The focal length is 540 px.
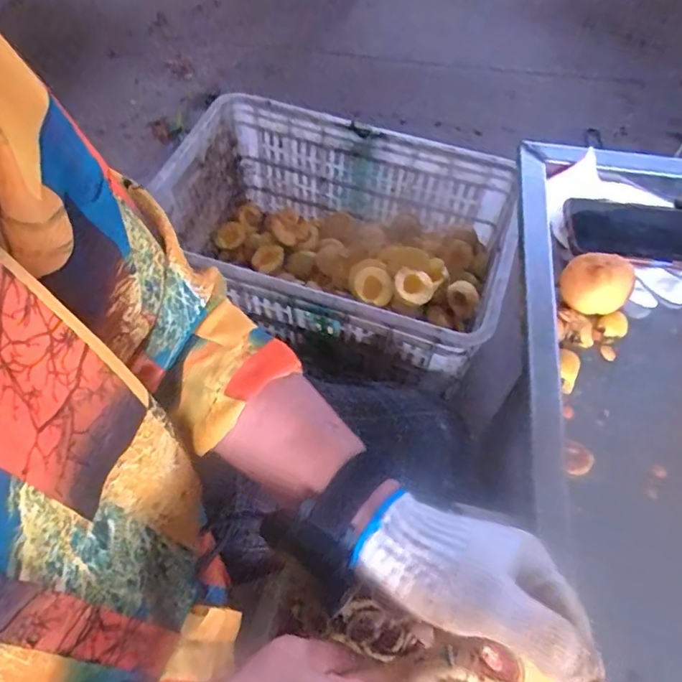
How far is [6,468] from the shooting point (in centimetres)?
20.3

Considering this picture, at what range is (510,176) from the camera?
33.61 inches

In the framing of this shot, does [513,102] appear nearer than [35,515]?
No

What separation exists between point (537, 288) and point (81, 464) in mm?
375

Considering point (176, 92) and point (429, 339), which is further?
point (176, 92)

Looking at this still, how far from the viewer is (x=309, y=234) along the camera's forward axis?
3.410 feet

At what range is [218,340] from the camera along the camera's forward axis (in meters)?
0.316

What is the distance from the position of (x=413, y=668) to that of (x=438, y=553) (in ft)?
0.181

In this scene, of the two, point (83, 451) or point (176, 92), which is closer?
point (83, 451)

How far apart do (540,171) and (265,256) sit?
0.564 m

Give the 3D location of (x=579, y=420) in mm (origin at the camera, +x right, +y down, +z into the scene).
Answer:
(205, 68, 461)

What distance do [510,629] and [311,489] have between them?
0.119 meters

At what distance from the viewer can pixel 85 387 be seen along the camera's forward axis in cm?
23.4

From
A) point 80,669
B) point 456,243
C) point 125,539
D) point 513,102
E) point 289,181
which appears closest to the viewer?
point 80,669

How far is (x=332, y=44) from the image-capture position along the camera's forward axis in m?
1.722

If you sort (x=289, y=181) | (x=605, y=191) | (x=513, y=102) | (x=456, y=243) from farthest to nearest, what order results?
1. (x=513, y=102)
2. (x=289, y=181)
3. (x=456, y=243)
4. (x=605, y=191)

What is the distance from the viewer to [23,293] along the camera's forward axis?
197 millimetres

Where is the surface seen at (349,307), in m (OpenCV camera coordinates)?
(0.011, -0.043, 0.686)

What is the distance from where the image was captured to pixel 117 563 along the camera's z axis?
0.909 feet

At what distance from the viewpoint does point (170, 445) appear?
30.0 centimetres

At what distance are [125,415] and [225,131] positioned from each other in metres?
0.799

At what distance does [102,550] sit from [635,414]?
0.424 m

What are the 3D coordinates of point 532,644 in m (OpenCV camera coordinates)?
(0.083, 0.132, 0.234)
